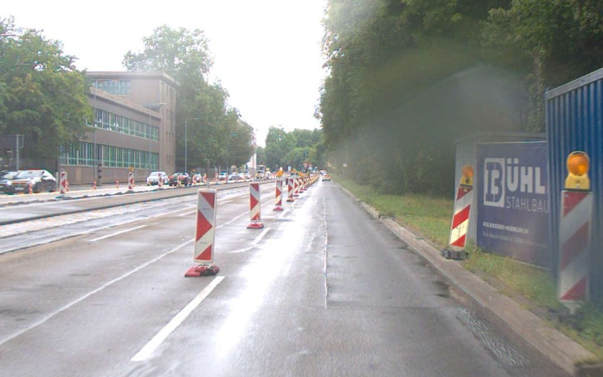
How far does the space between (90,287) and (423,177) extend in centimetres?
3291

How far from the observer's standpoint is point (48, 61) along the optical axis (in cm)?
8076

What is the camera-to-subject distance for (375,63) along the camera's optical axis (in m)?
55.9

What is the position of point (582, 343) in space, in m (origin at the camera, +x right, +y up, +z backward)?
(2.43, -1.28, -7.61)

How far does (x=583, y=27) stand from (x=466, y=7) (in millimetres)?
12801

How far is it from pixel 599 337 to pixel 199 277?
7.19 metres

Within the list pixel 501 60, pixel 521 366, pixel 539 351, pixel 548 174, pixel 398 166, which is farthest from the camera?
pixel 398 166

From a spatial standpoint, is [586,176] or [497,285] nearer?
[586,176]

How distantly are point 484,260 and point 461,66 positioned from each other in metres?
15.4

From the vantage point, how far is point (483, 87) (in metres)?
23.0

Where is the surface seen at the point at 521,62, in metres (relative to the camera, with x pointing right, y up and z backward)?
(6.55, 3.59, -26.21)

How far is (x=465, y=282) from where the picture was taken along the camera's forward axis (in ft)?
40.7

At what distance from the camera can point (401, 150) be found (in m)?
45.0

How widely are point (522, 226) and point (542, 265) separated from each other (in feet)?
2.75

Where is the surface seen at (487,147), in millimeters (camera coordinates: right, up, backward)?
(3169, 663, -15032)

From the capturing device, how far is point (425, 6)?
27.4 metres

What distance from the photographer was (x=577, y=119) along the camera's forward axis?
9612 millimetres

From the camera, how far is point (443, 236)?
18352 millimetres

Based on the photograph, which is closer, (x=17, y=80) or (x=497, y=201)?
(x=497, y=201)

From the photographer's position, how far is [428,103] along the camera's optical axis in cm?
4422

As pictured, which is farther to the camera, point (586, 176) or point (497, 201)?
point (497, 201)

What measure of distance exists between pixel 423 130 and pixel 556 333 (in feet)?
118

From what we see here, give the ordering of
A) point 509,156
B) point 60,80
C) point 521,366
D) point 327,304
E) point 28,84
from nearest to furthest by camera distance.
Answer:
point 521,366, point 327,304, point 509,156, point 28,84, point 60,80
